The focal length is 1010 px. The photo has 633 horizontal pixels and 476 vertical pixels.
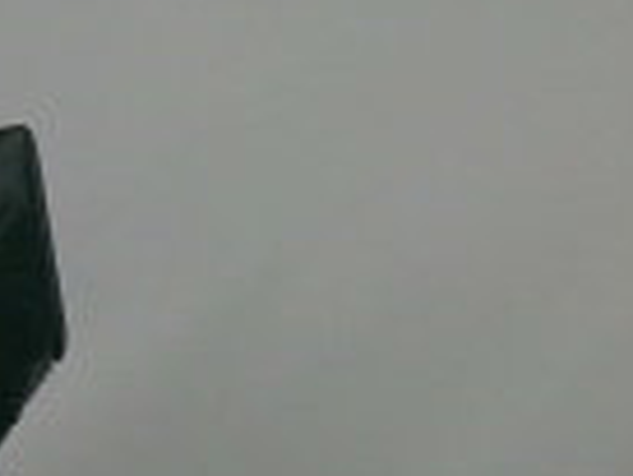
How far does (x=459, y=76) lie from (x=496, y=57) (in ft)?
0.046

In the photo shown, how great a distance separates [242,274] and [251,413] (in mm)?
37

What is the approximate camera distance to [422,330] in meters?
0.228

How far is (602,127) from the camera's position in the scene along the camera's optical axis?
0.269m

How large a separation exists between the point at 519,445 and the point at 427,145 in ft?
0.294

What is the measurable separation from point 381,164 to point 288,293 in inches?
1.86

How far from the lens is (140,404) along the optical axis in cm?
21.8

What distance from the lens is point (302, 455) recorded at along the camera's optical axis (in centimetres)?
20.8

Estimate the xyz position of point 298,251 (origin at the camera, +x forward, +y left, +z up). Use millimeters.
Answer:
(243, 3, -3)

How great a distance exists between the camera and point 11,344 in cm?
8.5

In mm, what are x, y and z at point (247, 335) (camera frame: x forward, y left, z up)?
(228, 14, -21)

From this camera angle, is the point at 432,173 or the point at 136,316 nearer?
the point at 136,316

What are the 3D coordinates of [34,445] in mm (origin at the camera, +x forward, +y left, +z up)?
(212, 56, -42)

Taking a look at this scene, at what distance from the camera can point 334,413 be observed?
21.4cm

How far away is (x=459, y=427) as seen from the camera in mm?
211

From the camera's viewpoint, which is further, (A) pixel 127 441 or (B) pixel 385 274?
(B) pixel 385 274

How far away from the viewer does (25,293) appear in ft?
0.286

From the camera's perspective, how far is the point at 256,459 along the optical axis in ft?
0.684

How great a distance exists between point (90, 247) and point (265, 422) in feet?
0.209

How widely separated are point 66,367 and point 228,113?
0.275 ft
